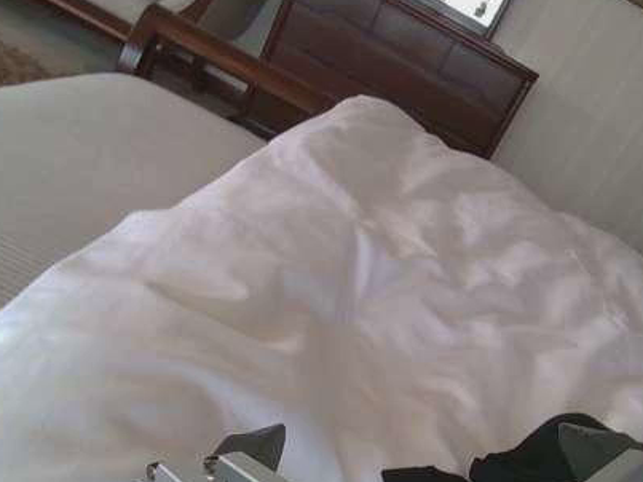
camera range to the spot at (299, 48) ... 2.86 metres
farther from viewpoint the spot at (321, 407) vs the spot at (340, 11) ... The spot at (340, 11)
sensor-to-spot at (436, 112) distance ... 2.85 metres
the spot at (15, 35) ↔ the spot at (321, 407) distance ... 2.89 metres
